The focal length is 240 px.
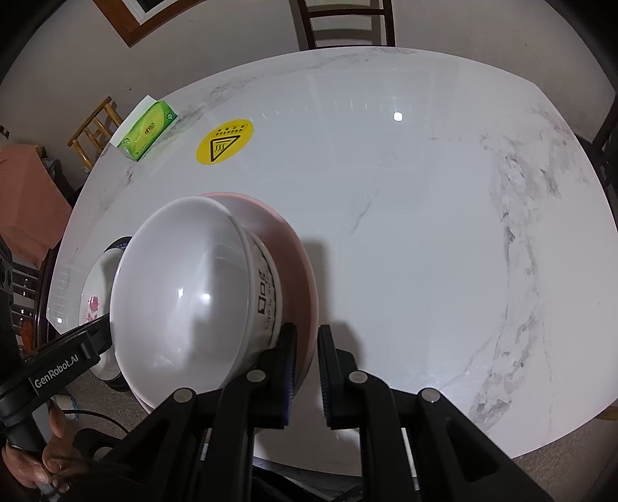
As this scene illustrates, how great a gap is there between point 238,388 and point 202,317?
0.312 feet

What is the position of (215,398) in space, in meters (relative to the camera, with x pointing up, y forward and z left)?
(-0.046, 0.070, 0.031)

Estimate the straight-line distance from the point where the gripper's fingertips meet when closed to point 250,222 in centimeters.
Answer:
7.3

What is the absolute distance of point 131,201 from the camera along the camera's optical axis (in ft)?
1.071

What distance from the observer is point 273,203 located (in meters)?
0.244

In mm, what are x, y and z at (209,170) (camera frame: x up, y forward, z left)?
(132, 289, 131)

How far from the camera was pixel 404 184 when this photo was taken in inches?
8.53

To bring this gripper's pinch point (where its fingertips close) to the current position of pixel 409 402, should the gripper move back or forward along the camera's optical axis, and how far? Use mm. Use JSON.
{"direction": "back", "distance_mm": 63}

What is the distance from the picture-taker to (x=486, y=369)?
147 mm

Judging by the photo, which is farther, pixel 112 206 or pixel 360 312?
pixel 112 206

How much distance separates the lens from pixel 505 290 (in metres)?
0.161

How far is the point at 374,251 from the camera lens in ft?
0.668

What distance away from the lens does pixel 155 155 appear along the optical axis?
0.353 meters

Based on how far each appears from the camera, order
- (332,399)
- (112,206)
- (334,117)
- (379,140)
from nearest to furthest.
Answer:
(332,399), (379,140), (334,117), (112,206)

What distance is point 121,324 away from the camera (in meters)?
0.118

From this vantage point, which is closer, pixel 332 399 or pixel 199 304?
pixel 332 399

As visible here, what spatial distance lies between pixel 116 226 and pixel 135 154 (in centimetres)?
16.4

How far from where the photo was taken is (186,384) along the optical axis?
0.408 ft

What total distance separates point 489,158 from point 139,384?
39.5 cm

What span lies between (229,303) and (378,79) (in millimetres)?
396

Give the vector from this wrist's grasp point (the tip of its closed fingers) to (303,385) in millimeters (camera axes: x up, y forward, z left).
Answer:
(-63, 54, 3)

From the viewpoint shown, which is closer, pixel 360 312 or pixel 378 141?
pixel 360 312

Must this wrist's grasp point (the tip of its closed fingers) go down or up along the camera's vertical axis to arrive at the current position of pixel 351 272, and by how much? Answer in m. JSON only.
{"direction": "up", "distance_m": 0.032}

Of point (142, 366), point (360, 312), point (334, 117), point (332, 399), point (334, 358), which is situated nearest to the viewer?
point (332, 399)

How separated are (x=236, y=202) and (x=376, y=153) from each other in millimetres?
177

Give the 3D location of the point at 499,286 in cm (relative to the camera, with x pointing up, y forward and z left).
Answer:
(-1.8, 16.5, -17.9)

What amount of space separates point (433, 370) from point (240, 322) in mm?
156
